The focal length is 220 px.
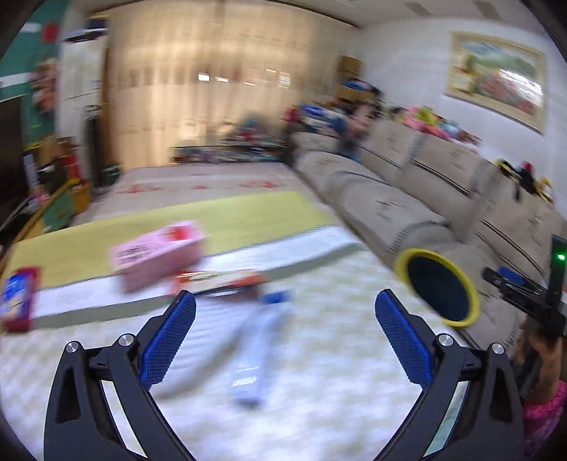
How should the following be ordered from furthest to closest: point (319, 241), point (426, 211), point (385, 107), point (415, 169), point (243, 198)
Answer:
point (385, 107)
point (415, 169)
point (426, 211)
point (243, 198)
point (319, 241)

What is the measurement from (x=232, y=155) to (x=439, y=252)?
2.172m

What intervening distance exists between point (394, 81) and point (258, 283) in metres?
2.626

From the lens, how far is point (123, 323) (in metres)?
0.183

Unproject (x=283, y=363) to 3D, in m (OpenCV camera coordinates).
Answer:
(0.000, 0.131, 0.191)

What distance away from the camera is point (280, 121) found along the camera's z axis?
259.4cm

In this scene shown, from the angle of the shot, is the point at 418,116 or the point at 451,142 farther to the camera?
the point at 418,116

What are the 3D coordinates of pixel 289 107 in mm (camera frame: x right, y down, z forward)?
(74, -1572, 2518)

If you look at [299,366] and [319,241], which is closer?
[299,366]

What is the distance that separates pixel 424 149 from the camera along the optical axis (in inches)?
56.46

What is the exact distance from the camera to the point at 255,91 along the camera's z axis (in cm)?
229.7

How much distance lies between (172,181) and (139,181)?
1.173 feet

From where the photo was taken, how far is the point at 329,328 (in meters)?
0.233

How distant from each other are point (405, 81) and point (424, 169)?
113.9 cm

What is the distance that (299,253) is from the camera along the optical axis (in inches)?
13.31

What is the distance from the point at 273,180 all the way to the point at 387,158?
1063 millimetres

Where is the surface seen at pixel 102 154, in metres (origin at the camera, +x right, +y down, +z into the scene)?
(-1.832, -0.772, 1.581)

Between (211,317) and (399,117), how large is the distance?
2318 millimetres

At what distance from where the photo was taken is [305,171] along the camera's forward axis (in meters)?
1.940

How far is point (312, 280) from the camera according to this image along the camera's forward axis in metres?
0.294

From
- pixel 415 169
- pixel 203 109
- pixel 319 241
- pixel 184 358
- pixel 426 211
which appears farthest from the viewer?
pixel 203 109

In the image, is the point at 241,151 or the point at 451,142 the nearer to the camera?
the point at 451,142

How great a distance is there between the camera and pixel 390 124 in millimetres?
1785
